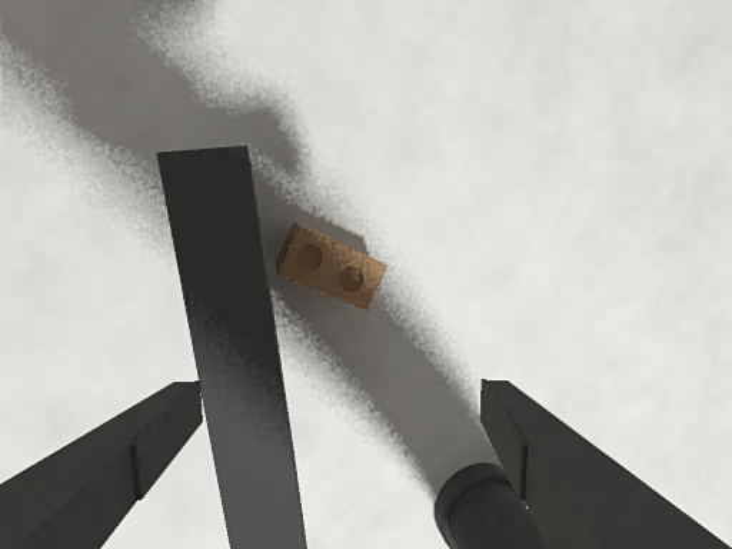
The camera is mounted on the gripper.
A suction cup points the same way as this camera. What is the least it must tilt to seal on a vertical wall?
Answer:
74 degrees
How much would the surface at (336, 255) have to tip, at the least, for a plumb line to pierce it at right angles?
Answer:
0 degrees
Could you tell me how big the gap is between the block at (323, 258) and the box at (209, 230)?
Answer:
6 mm
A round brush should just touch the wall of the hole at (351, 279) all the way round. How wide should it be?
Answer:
18 mm
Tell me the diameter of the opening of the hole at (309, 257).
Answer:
18 mm
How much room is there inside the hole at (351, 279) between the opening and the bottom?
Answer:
8 mm
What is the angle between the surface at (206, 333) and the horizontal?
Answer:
0 degrees
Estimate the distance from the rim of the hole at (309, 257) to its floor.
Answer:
7 mm
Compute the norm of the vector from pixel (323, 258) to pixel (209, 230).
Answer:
103 mm
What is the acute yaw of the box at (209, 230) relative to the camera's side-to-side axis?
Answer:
84 degrees
